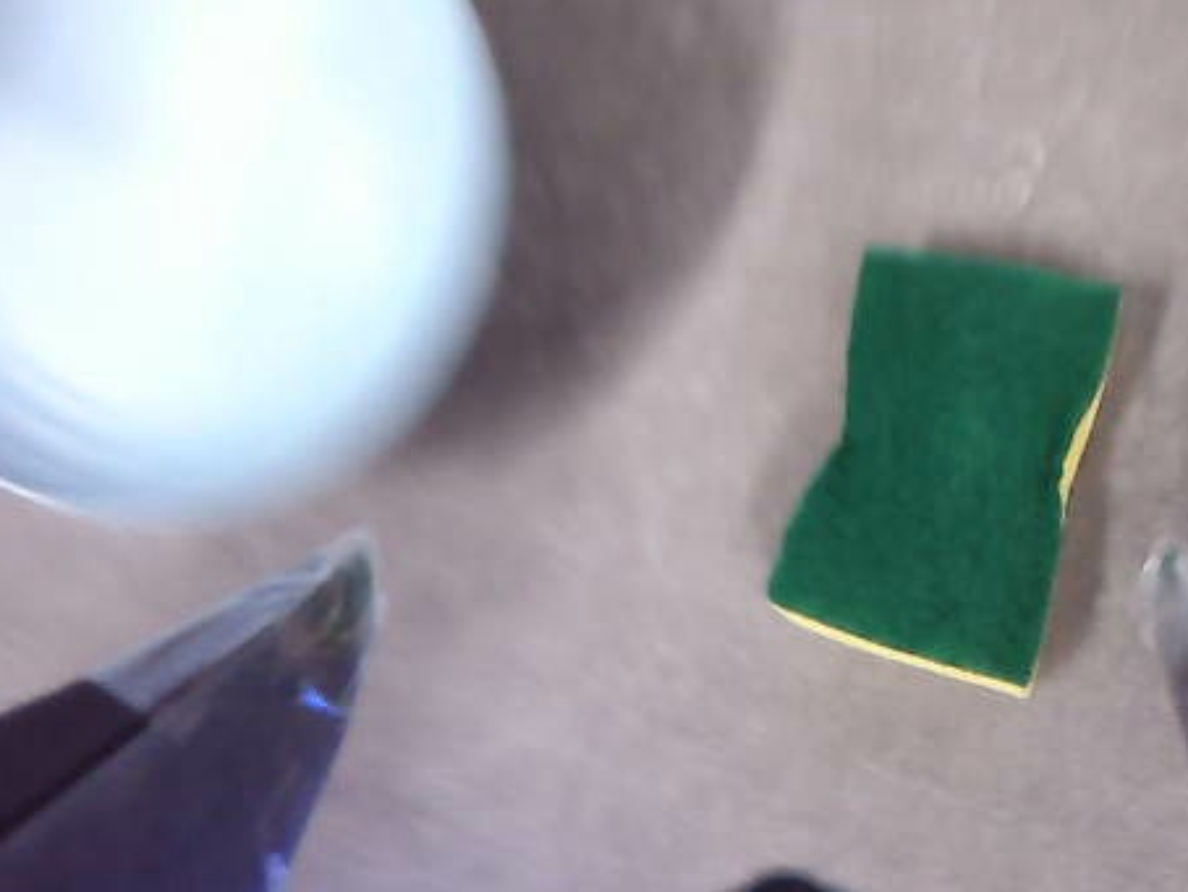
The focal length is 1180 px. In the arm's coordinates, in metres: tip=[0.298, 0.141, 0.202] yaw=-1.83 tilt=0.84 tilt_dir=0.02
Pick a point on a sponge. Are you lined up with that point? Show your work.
Sponge: at (951, 464)
Spot straight below the gripper: (972, 746)
Offset right in the picture: about 0.003 m
Offset up in the picture: about 0.062 m
Picture right, in the arm's axes = (cos(yaw), sin(yaw)) = (cos(-1.83), sin(-1.83)) = (-0.256, -0.967)
Picture up, in the arm's axes = (-sin(yaw), cos(yaw)) = (0.967, -0.256)
Move = offset right * picture right + offset up * picture up = 0.003 * (-0.256, -0.967) + 0.062 * (0.967, -0.256) = (0.059, -0.019) m
New position = tip + move = (0.298, 0.141) + (0.059, -0.019) = (0.357, 0.122) m
Length of the move = sqrt(0.059^2 + (-0.019)^2) = 0.062 m
Lined up (within 0.02 m)? 0.062 >= 0.02, so no
